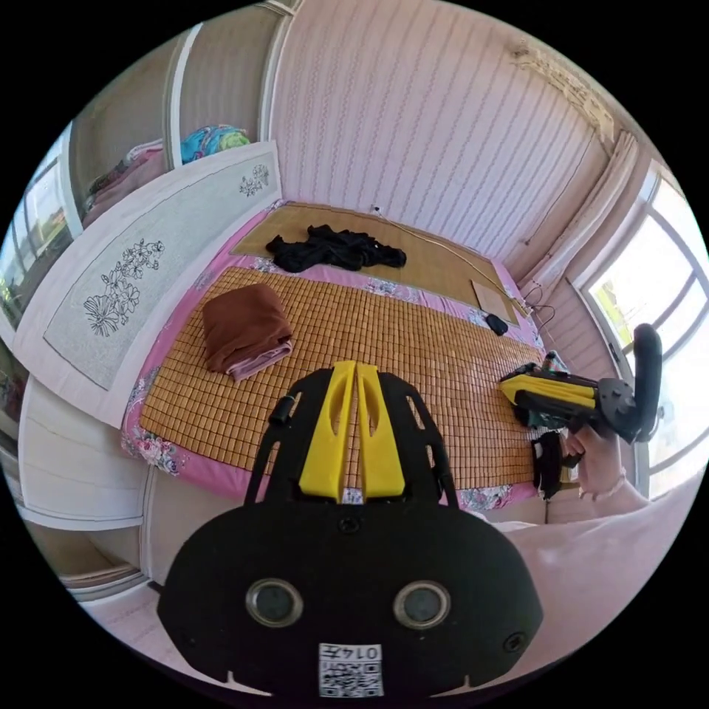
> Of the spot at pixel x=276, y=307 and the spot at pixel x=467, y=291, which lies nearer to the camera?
The spot at pixel x=276, y=307.
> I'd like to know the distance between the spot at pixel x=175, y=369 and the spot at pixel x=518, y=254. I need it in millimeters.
3172 millimeters.
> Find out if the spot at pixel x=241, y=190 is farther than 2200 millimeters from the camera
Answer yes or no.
No.
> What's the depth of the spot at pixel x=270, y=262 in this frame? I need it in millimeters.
1088 millimeters.
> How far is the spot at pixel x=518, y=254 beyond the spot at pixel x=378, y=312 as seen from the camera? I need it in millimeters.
760 millimeters.
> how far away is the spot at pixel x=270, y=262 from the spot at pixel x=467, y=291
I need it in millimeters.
1374 millimeters.
